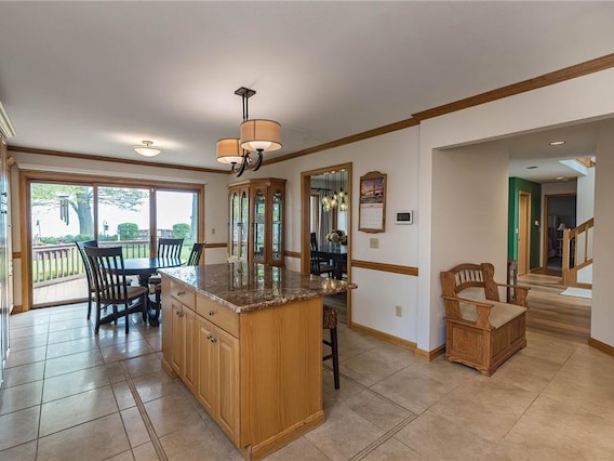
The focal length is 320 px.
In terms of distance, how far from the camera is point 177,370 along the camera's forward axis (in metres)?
2.56

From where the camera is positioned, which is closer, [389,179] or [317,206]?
[389,179]

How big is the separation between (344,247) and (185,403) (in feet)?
12.6

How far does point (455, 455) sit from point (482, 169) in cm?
304

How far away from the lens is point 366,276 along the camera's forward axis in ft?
12.6

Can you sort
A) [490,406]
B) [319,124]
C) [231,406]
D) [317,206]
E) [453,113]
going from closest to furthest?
1. [231,406]
2. [490,406]
3. [453,113]
4. [319,124]
5. [317,206]

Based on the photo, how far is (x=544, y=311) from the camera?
4.87 meters

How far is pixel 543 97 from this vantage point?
2372mm

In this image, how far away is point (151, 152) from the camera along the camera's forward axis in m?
4.02

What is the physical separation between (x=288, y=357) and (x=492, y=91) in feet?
8.31

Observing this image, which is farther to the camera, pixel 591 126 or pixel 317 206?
pixel 317 206

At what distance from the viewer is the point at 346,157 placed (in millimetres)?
4025

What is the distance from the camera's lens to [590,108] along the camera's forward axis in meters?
2.17

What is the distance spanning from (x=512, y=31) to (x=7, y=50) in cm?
295

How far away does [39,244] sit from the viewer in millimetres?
4830

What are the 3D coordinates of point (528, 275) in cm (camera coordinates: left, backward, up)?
(-525, -781, -107)

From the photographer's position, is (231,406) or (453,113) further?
(453,113)

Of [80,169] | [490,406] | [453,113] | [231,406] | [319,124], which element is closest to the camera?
[231,406]

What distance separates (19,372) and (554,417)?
4.21 m

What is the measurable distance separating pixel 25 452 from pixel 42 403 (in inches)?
22.6

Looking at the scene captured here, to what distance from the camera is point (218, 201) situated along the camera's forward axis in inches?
249

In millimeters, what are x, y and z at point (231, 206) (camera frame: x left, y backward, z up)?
(1394, -5868, 449)

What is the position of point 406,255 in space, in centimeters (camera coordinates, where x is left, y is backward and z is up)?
(-104, -340, -27)
